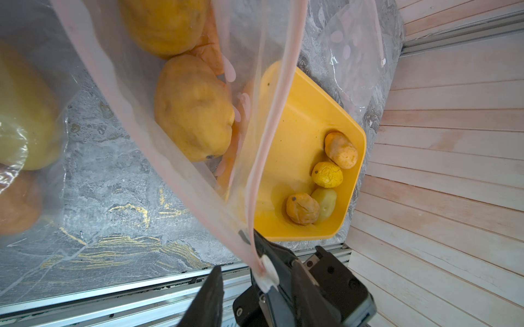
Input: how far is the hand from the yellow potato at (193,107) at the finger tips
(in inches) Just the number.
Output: 4.9
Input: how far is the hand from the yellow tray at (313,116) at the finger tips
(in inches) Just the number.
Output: 13.8
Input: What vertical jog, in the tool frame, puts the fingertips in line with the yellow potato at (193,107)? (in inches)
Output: 2.4 up
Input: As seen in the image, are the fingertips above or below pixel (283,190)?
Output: below
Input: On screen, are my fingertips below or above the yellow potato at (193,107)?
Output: below
